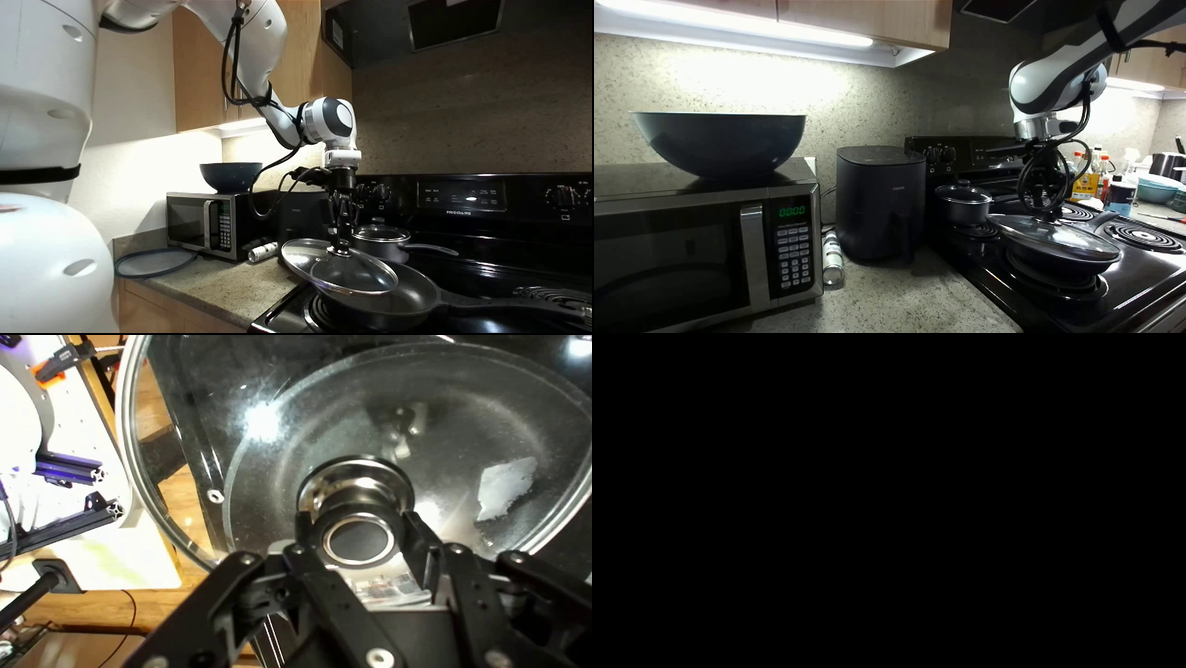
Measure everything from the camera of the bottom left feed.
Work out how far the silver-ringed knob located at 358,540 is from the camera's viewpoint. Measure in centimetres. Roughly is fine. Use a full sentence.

The distance between the lens and the silver-ringed knob located at 358,540 is 16 centimetres.

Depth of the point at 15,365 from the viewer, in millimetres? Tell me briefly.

The depth of the point at 15,365 is 442 millimetres.

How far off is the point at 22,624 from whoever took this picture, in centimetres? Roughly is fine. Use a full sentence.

From the viewpoint of this photo, the point at 22,624 is 245 centimetres away.

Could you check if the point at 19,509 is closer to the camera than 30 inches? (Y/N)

Y

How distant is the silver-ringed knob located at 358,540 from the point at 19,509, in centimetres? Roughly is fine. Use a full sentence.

The 3D distance between the point at 19,509 and the silver-ringed knob located at 358,540 comes to 65 centimetres.

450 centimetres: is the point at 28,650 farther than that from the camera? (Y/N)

N

